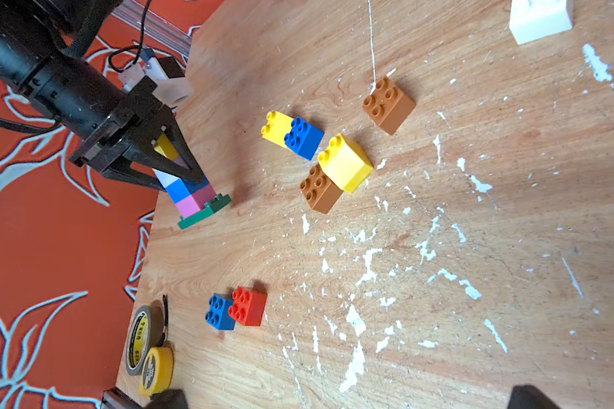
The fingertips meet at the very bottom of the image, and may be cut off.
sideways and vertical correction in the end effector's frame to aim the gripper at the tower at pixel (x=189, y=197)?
18.0 cm to the left, 6.7 cm down.

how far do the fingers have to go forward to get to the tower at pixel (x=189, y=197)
28.2 cm.

